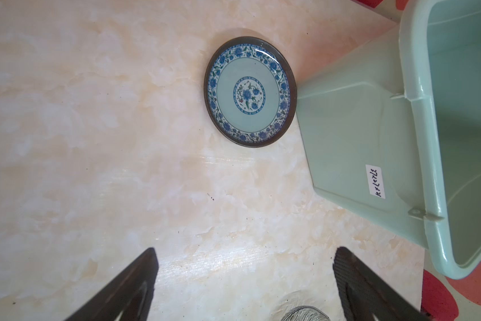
<question>Assuming grippers parked at each side edge of the image and the closer one picks things up, will the left gripper pick up the mint-green plastic bin located at column 353, row 134?</question>
<answer>No.</answer>
<question>Would a person facing the camera need to reach to their left to get the mint-green plastic bin located at column 353, row 134?</question>
<answer>Yes.</answer>
